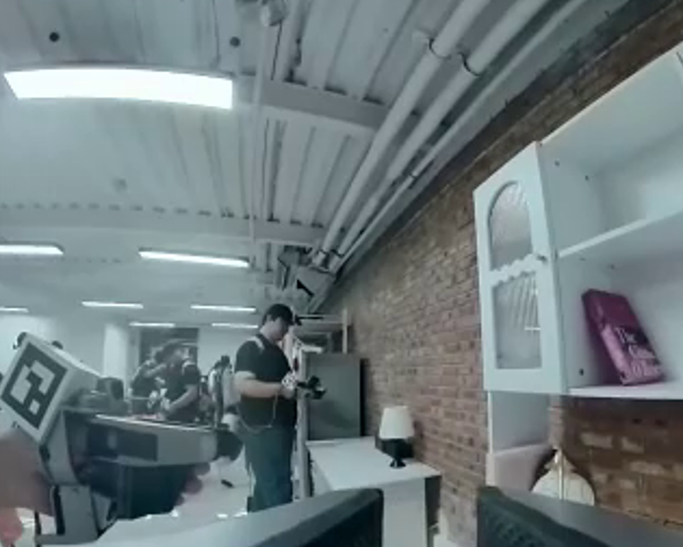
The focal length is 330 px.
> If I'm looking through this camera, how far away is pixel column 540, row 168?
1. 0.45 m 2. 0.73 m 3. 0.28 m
2.
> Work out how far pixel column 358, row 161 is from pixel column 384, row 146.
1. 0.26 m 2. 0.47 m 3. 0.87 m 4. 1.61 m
3.
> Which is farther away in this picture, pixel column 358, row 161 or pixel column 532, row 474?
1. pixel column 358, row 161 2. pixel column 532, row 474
1.
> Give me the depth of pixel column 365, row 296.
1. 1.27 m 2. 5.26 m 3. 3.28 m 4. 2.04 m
3.
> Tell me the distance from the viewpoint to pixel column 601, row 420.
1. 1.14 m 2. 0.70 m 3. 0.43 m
2.
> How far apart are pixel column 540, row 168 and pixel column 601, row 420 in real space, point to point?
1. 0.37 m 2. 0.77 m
2.
